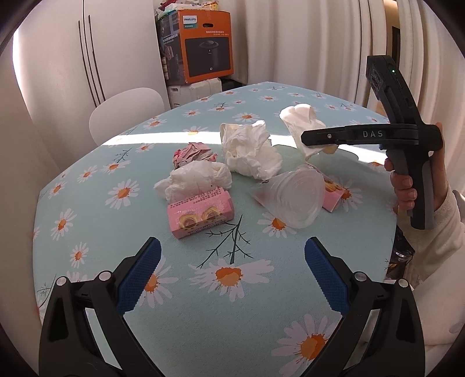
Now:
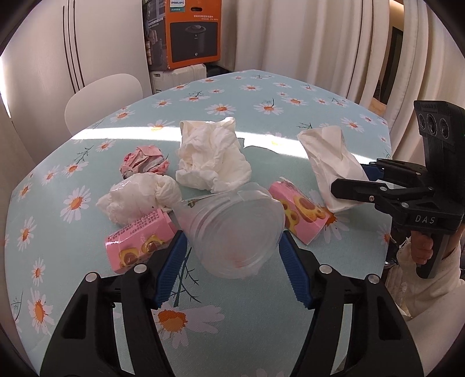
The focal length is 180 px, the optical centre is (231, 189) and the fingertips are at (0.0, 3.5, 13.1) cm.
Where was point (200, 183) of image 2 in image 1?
[245, 169]
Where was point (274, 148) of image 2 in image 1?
[295, 145]
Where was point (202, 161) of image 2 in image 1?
[244, 152]
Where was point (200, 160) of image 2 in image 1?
[243, 152]
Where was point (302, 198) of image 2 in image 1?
[325, 176]
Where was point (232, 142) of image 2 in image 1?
[267, 138]
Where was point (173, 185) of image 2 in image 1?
[227, 169]
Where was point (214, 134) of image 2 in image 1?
[253, 132]
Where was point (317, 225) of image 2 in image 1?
[337, 194]
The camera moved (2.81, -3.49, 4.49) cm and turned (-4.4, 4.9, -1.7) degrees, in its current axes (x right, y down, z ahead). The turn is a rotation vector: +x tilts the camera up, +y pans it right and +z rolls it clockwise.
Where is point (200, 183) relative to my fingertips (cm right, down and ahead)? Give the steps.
Match in image 1: (245, 169)
Lens distortion: small
Corrected for the turn = (245, 169) rotated by (4.4, -4.9, 1.7) degrees = (230, 155)
Parallax in x = 230 - 200 = 30 px
Pixels from centre = 230 - 231 = -1 px
Depth = (focal length × move right - pixels from centre × move ahead) / parallax = (180 × 2.81 - (-1) × 4.49) / 30 = (505.8 - (-4.49)) / 30 = 510.29 / 30 = 17.0 cm
Right of the camera = (x - centre x) × depth / focal length = (200 - 231) × 17.0 / 180 = -2.9 cm
Down from the camera = (y - centre y) × depth / focal length = (183 - 189) × 17.0 / 180 = -0.6 cm
Offset = (right, down, depth) - fingertips = (-2.9, -0.6, 17.0) - (0.0, 3.5, 13.1) = (-2.9, -4.1, 3.9) cm
Between the fingers? no
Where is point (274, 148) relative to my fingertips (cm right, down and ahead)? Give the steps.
Match in image 1: (295, 145)
Lens distortion: too large to triangulate
Estimated depth ≈ 24.5 cm
Right of the camera ≈ 6.0 cm
Down from the camera ≈ -5.8 cm
Offset = (right, down, depth) - fingertips = (6.0, -5.8, 24.5) - (0.0, 3.5, 13.1) = (6.0, -9.3, 11.4) cm
Between the fingers? no
